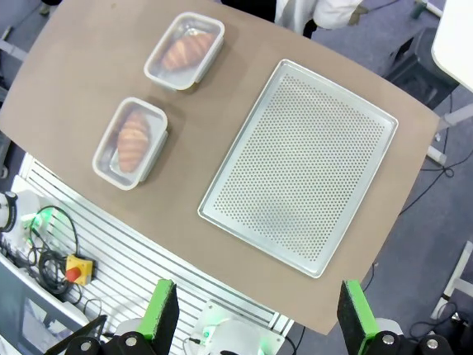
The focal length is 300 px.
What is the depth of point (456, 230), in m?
1.466
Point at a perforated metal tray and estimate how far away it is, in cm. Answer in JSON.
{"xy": [286, 191], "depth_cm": 64.6}
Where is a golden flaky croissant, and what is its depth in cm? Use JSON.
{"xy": [133, 139], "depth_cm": 62.7}
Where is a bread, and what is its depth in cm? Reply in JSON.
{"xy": [187, 51], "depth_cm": 65.0}
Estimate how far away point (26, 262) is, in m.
0.821
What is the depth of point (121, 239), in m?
0.813
